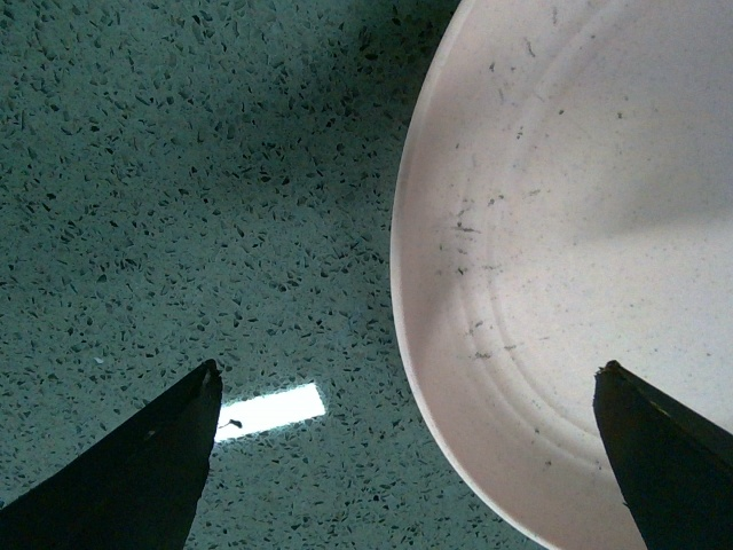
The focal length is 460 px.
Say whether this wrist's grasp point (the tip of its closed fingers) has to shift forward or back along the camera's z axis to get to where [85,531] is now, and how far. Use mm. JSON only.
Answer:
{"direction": "back", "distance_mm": 45}

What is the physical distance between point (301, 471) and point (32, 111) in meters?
0.14

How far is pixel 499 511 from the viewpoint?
130 mm

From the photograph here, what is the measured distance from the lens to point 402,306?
11.2 cm

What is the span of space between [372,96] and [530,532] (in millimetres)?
133

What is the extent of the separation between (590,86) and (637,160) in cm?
2.5

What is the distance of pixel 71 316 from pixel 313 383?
0.265ft

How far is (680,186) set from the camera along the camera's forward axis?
13.2cm

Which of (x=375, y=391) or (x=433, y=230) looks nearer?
(x=433, y=230)

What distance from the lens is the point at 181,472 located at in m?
0.08

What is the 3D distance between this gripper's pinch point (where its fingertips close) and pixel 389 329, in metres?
0.04

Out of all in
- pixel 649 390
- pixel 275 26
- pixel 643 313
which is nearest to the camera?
pixel 649 390

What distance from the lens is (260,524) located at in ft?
0.55

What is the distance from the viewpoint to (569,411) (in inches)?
5.98

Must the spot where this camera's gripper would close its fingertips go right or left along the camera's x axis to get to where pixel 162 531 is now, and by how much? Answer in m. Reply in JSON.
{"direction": "left", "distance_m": 0.043}

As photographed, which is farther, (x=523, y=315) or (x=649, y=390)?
(x=523, y=315)

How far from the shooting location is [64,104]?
128 mm

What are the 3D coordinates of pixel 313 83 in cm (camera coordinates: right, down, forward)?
(-1.5, -5.5, 12.6)

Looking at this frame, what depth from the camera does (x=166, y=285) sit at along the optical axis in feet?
0.47

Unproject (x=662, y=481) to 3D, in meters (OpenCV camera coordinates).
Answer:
(0.053, 0.036, 0.081)

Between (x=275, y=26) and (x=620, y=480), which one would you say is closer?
(x=620, y=480)

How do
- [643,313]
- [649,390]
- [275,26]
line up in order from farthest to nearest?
1. [643,313]
2. [275,26]
3. [649,390]

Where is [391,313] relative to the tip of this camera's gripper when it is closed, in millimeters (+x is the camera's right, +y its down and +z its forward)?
(-1, -11, 44)

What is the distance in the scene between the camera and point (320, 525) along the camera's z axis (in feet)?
0.55

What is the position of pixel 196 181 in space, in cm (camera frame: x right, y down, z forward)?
(-5.0, -2.9, 13.4)

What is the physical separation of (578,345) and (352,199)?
3.36 inches
